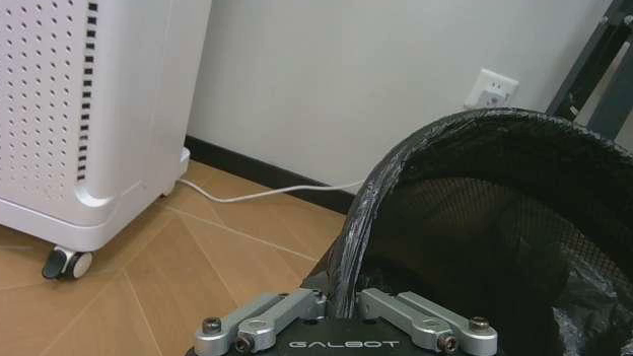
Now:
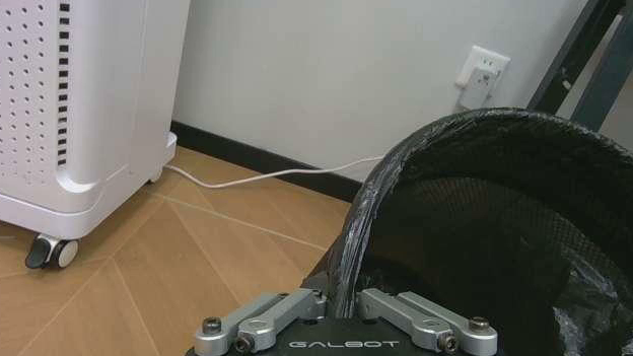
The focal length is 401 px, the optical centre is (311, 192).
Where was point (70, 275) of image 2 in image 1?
[84, 286]
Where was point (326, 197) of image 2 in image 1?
[334, 213]
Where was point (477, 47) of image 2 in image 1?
[485, 70]
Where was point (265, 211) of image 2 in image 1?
[274, 226]
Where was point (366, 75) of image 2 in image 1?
[376, 95]
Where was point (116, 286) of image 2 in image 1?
[127, 298]
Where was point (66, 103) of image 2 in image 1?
[87, 122]
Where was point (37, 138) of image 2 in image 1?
[58, 154]
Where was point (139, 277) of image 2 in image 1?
[150, 289]
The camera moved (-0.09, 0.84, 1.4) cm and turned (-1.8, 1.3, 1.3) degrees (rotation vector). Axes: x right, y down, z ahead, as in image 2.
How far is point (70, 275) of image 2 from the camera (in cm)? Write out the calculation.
Same point in image 1: (84, 286)
Lens distortion: small
With the camera's turn undone = (84, 286) rotated by (1.8, -1.3, -1.3) degrees = (76, 279)
Disparity in x = 76 - 70 = 6 px, too small to triangulate
Estimated depth: about 54.8 cm
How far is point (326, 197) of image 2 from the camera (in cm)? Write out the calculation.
Same point in image 1: (334, 213)
Lens distortion: small
With the camera's turn undone = (334, 213) rotated by (1.8, -1.3, -1.3) degrees = (325, 200)
Disparity in y = 200 - 197 = 3 px, too small to triangulate
Estimated depth: about 98.1 cm
